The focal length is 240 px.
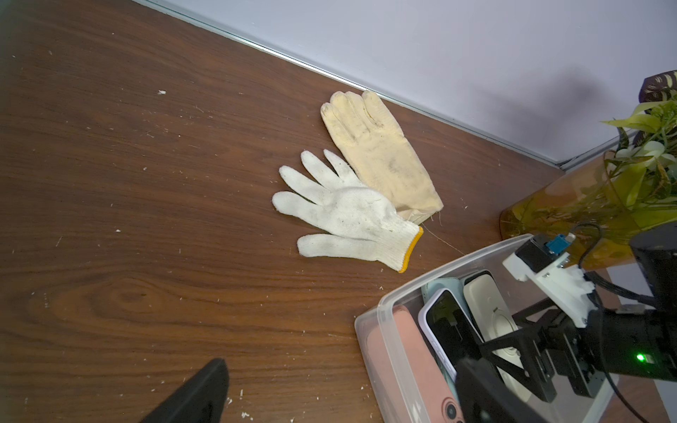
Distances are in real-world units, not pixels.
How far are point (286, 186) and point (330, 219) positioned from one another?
7.1 cm

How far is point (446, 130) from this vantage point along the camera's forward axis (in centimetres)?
51.1

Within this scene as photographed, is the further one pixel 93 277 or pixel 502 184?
pixel 502 184

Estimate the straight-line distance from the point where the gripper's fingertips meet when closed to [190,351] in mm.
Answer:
190

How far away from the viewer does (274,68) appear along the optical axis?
387 mm

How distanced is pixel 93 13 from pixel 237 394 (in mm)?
463

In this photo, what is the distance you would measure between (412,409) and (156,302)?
9.53 inches

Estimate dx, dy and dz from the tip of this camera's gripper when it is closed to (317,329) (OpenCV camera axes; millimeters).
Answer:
(-24, 57, 169)

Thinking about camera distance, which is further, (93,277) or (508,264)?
(508,264)

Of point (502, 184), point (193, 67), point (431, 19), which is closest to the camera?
point (193, 67)

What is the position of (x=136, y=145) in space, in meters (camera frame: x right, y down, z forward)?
(-0.224, -0.084, 0.263)

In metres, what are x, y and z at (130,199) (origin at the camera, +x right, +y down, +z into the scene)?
(-0.213, -0.026, 0.242)

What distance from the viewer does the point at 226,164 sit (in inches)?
11.61

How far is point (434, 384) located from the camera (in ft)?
0.887

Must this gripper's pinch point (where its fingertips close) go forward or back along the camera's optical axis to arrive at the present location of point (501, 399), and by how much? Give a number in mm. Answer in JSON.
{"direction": "back", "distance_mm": 26}

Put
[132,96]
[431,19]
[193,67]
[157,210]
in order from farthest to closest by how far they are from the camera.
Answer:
1. [431,19]
2. [193,67]
3. [132,96]
4. [157,210]

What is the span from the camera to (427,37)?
403 mm

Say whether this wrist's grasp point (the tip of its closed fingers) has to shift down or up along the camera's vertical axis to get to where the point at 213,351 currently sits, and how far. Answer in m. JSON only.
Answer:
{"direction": "down", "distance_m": 0.059}

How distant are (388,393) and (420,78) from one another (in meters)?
0.497

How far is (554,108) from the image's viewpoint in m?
0.516

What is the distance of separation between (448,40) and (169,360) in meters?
0.567

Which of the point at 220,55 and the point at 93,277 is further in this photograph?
the point at 220,55

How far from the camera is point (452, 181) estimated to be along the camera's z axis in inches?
18.05

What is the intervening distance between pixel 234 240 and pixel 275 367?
0.429 feet

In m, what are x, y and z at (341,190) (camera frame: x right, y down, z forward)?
(0.004, -0.045, 0.327)

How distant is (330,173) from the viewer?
0.334 meters

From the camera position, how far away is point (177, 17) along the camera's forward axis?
0.351 m
